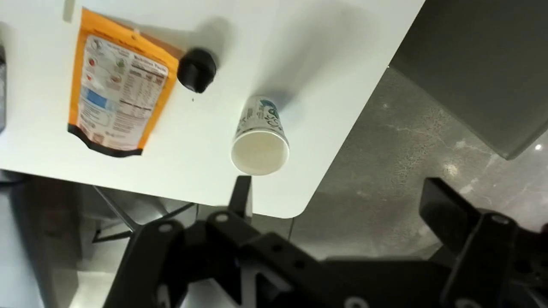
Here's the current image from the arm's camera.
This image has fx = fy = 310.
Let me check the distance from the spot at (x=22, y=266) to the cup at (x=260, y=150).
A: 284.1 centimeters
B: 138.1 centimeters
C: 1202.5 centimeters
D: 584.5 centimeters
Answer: B: 138.1 centimeters
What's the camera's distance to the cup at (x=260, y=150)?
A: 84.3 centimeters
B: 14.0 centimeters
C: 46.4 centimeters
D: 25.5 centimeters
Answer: C: 46.4 centimeters
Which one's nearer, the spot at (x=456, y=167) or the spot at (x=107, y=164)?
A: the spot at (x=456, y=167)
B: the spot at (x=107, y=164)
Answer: B: the spot at (x=107, y=164)
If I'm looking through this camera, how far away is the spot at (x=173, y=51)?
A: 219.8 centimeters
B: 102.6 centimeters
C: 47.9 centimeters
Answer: C: 47.9 centimeters
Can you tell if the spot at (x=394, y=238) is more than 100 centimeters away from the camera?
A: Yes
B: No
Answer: A: Yes
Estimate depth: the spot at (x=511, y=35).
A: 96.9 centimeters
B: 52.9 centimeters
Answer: B: 52.9 centimeters
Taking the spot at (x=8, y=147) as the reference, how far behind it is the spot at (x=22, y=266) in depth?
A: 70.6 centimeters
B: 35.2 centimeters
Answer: A: 70.6 centimeters
